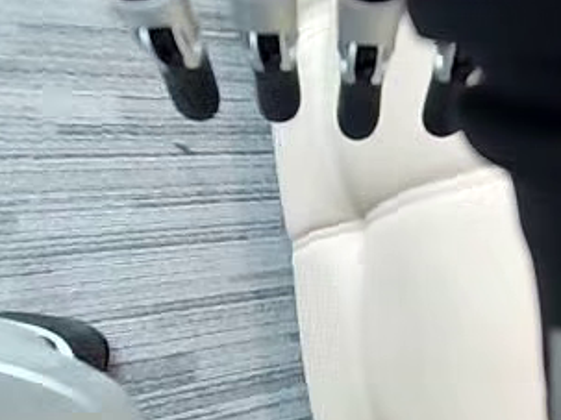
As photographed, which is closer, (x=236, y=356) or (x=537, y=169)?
(x=537, y=169)

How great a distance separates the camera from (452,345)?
1.020 feet

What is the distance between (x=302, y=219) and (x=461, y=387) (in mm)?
214

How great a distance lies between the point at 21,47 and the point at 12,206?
0.513ft

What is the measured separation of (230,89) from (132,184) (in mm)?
148

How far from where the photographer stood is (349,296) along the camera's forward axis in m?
0.410

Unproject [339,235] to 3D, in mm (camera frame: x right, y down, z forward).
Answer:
(46, 20, 424)

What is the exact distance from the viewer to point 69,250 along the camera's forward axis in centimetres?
55.9

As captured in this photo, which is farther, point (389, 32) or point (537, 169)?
point (389, 32)

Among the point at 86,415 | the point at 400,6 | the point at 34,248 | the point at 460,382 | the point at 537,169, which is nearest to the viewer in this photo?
the point at 537,169

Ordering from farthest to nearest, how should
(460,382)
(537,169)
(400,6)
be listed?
(460,382) → (400,6) → (537,169)

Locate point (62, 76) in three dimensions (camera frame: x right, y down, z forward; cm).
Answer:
(-21.0, -12.8, 59.3)

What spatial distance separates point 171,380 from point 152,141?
241mm

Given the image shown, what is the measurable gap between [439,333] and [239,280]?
0.985 ft

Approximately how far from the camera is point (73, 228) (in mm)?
563

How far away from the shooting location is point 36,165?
1.867ft

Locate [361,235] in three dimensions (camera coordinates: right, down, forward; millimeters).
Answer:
(59, 19, 397)

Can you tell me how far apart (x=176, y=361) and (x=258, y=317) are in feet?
0.298

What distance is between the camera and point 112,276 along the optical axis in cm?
56.2

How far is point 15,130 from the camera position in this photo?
1.875 ft

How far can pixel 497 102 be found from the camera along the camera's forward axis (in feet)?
0.171

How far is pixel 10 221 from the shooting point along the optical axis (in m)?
0.553
